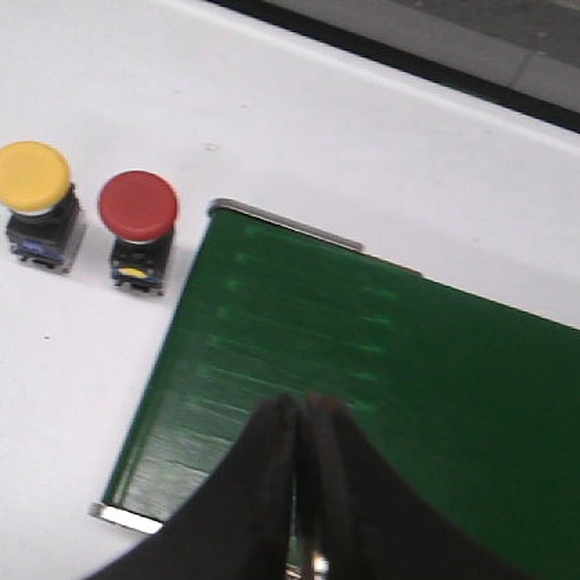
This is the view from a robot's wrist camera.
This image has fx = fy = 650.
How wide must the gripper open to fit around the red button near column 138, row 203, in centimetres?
Something like 3.6 cm.
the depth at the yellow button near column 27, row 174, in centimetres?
Approximately 31.1 cm.
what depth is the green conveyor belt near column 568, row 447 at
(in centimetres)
Somewhere near 31.1 cm.
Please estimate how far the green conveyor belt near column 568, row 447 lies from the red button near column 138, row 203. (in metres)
The distance is about 0.235 m.
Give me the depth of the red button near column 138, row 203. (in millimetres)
Depth: 315 mm.
